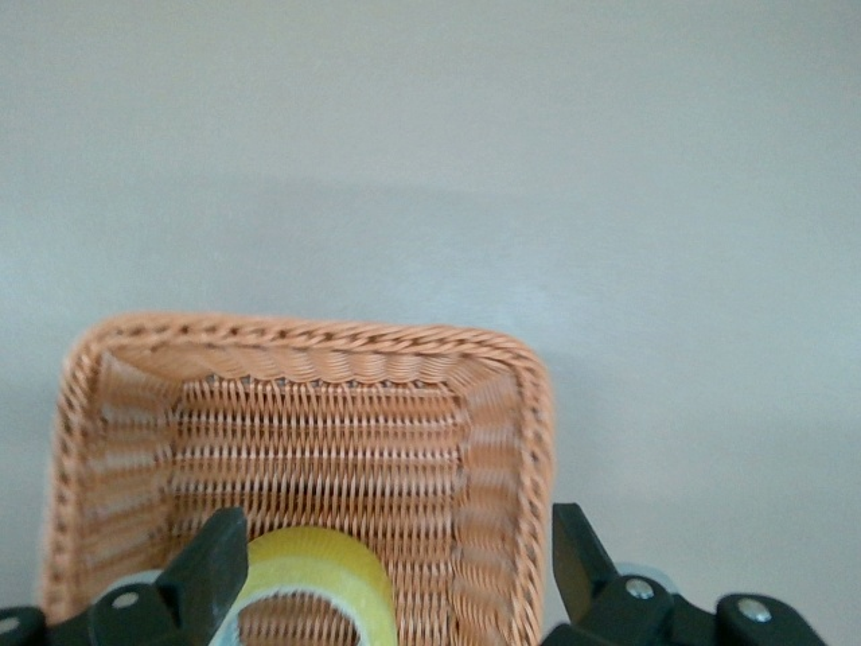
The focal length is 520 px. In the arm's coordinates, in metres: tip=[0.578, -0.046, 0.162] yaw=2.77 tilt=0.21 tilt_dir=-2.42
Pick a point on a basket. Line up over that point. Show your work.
Basket: pixel (401, 438)
Spot straight below the gripper: (389, 441)
Offset right in the picture ~ 0.008 m
Offset up in the picture ~ 0.002 m
Picture right, in the arm's axes = (cos(yaw), sin(yaw)) = (cos(2.77), sin(2.77)) = (-0.932, 0.363)
Picture up, in the arm's axes = (-sin(yaw), cos(yaw)) = (-0.363, -0.932)
Move = offset right * picture right + offset up * picture up = 0.008 * (-0.932, 0.363) + 0.002 * (-0.363, -0.932) = (-0.008, 0.001) m
Target = tip + move = (0.578, -0.046) + (-0.008, 0.001) = (0.570, -0.045) m
Distance to move = sqrt((-0.008)**2 + 0.001**2) = 0.008 m
Lined up before moving (within 0.02 m)? 0.008 < 0.02, so yes
